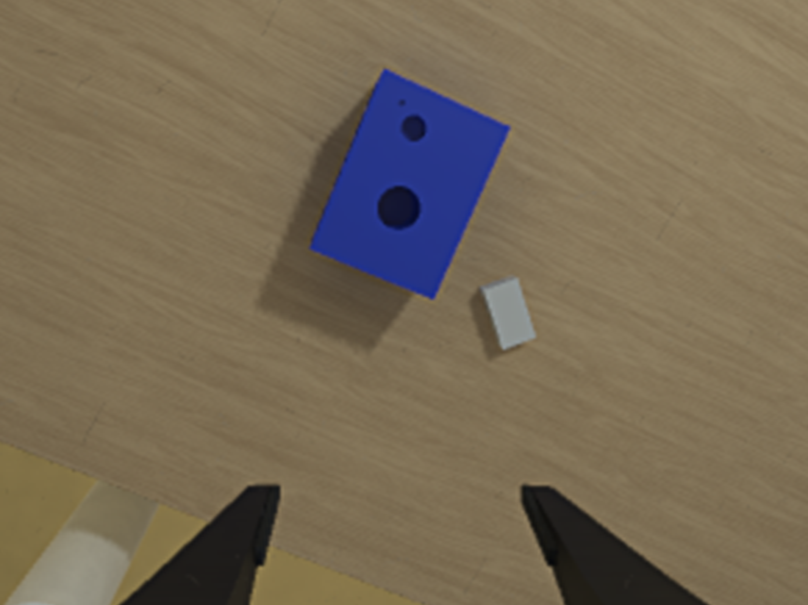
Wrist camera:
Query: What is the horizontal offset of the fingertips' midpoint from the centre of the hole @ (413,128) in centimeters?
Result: 13.4 centimetres
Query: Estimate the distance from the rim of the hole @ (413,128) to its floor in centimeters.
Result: 1.5 centimetres
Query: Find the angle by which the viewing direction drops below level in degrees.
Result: 76°
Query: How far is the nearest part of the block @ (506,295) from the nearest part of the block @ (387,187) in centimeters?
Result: 5.1 centimetres
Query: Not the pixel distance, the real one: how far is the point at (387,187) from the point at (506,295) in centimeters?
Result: 15.9 centimetres
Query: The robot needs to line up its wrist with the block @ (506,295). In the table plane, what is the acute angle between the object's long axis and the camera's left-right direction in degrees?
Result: 71°
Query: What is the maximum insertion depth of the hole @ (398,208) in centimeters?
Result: 4.2 centimetres
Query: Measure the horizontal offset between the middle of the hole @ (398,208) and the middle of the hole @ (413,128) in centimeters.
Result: 6.2 centimetres
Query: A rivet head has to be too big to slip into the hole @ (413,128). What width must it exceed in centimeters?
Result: 2.0 centimetres
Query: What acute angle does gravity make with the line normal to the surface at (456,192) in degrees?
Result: 0°
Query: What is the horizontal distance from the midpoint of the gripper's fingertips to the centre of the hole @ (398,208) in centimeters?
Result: 7.5 centimetres
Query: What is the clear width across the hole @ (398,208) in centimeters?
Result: 3.4 centimetres
